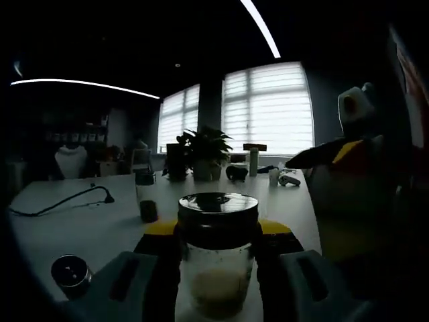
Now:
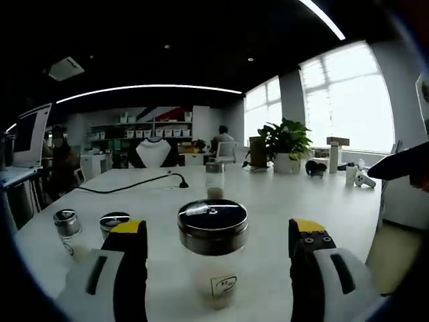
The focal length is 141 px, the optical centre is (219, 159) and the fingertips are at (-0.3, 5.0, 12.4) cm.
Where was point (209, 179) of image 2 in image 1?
[140, 192]
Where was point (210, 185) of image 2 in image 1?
[141, 198]
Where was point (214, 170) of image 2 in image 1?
[144, 181]
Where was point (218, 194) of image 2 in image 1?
[150, 207]
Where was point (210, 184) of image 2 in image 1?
[141, 197]
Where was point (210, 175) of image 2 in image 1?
[141, 187]
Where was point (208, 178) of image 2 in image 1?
[139, 191]
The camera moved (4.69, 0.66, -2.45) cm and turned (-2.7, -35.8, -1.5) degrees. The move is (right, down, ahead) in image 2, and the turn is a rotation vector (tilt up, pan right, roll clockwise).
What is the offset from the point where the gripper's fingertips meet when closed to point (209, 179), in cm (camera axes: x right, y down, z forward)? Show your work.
Same point in image 1: (140, 192)
Lens distortion: too large to triangulate
Depth ≈ 38.1 cm
Right of the camera = (x - centre x) · depth / focal length = (209 - 219) · 38.1 / 141 = -2.7 cm
Down from the camera = (y - centre y) · depth / focal length = (179 - 159) · 38.1 / 141 = 5.4 cm
From the fingertips = (right, down, depth) - fingertips = (-2.7, 5.4, 38.1) - (-0.3, 5.0, 12.4) = (-2.4, 0.4, 25.7) cm
Is that point where the fingertips would close? no
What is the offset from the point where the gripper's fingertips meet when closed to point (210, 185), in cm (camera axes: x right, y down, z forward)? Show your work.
Same point in image 1: (141, 198)
Lens distortion: too large to triangulate
Depth ≈ 38.3 cm
Right of the camera = (x - centre x) · depth / focal length = (210 - 219) · 38.3 / 141 = -2.4 cm
Down from the camera = (y - centre y) · depth / focal length = (185 - 159) · 38.3 / 141 = 7.1 cm
From the fingertips = (right, down, depth) - fingertips = (-2.4, 7.1, 38.3) - (-0.3, 5.0, 12.4) = (-2.1, 2.1, 25.9) cm
Is that point where the fingertips would close? no
